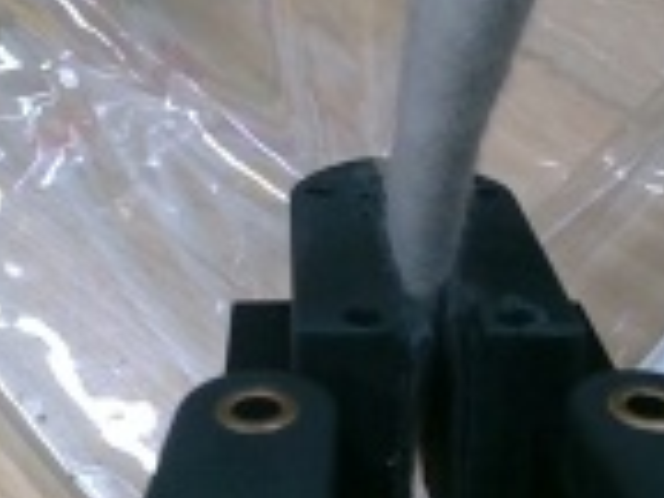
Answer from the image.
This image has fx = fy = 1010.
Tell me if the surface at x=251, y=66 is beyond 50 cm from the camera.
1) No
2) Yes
1
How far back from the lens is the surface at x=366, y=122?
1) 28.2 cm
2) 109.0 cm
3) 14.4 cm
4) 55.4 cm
1
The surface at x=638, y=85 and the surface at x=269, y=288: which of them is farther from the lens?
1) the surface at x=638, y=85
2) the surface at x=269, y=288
1
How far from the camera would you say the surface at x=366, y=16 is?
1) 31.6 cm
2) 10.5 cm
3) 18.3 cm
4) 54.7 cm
1
